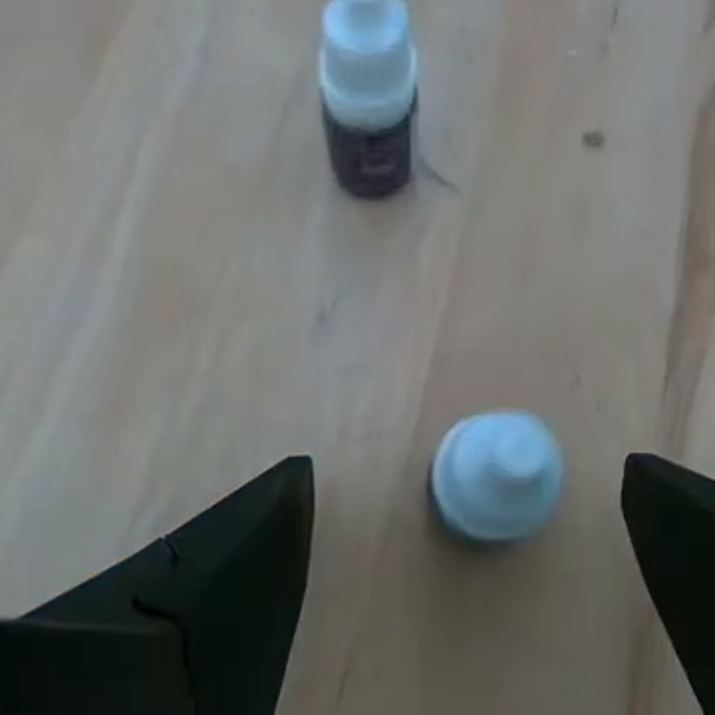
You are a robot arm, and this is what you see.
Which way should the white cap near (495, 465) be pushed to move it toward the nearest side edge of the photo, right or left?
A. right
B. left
A
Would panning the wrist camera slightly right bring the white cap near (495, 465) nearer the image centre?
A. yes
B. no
A
